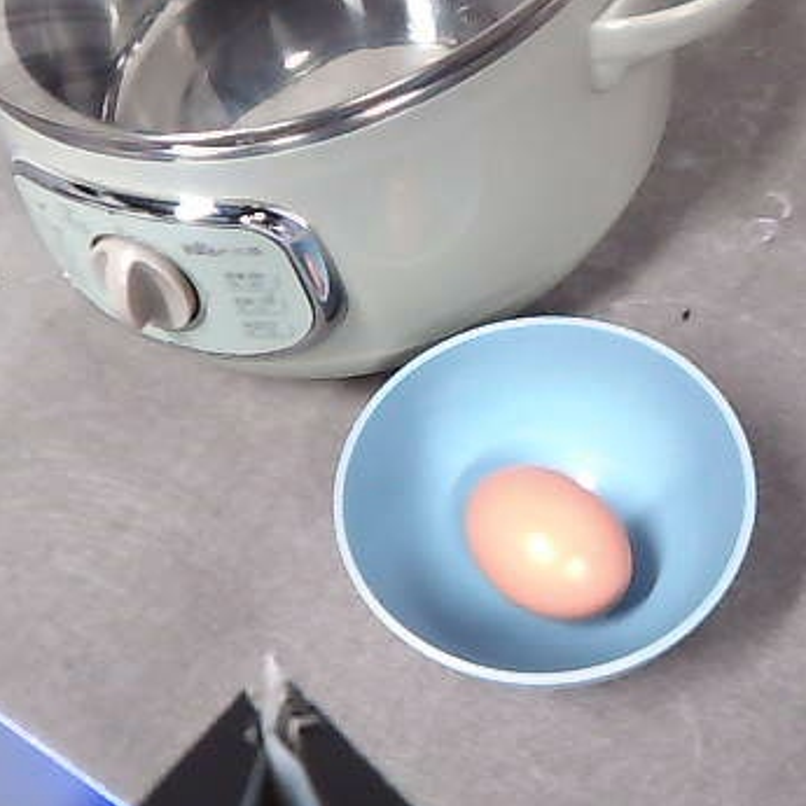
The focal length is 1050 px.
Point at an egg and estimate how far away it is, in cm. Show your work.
Location: (547, 543)
Edge pixels: (472, 493), (621, 592)
Apparent size = √((621 − 472)² + (592 − 493)²) = 179 px
Actual size ≈ 5.6 cm
Depth = focal length × actual size / apparent size = 1050 × 5.6 / 179 = 32.8 cm
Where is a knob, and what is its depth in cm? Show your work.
Location: (148, 293)
Edge pixels: (93, 262), (197, 314)
Apparent size = √((197 − 93)² + (314 − 262)²) = 116 px
Actual size ≈ 3.9 cm
Depth = focal length × actual size / apparent size = 1050 × 3.9 / 116 = 35.3 cm
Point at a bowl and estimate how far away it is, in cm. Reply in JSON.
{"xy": [589, 398], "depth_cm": 35.0}
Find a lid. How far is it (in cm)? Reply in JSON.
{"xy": [157, 57], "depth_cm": 43.9}
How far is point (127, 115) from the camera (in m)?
0.429
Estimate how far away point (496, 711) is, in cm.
34.4
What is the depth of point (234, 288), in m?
0.339
